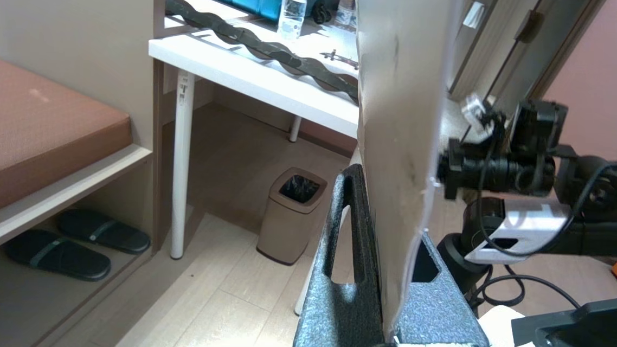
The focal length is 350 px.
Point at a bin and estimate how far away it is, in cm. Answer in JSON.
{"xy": [290, 215], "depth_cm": 117.8}
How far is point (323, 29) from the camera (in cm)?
120.4
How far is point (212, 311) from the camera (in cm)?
108.2
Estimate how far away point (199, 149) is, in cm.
170.3
